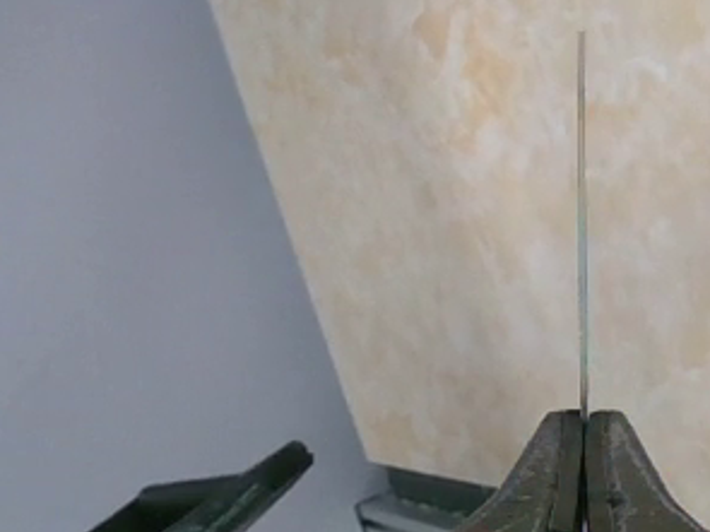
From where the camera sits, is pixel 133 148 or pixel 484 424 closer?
pixel 484 424

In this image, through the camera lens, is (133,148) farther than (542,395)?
Yes

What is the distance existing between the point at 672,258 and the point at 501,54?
12.5 cm

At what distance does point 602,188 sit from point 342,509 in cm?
52.0

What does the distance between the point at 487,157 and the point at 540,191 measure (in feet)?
0.14

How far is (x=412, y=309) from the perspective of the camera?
0.63m

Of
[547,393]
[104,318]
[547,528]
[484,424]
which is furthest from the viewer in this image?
[104,318]

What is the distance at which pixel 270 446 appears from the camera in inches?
33.14

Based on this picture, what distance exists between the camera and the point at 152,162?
0.83 m

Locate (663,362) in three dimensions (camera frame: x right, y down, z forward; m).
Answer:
(0.122, 0.039, 0.403)

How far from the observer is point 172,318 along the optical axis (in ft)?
2.71

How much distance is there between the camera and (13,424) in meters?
0.79

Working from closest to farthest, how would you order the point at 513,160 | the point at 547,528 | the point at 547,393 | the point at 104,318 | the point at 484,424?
the point at 547,528, the point at 513,160, the point at 547,393, the point at 484,424, the point at 104,318

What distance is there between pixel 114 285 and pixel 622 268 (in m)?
0.49

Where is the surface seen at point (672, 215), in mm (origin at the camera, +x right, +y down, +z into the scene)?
(116, -19, 370)

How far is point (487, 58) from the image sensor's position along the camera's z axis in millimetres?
459

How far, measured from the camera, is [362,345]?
734 millimetres

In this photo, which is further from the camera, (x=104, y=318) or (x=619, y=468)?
(x=104, y=318)

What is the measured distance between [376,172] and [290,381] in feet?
0.93

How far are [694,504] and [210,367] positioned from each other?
48.4 cm

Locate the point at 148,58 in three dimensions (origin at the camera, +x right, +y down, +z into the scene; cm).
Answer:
(-14.7, -15.4, 83.7)

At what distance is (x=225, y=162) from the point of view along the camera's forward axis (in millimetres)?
849

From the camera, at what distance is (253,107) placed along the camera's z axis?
2.577 feet
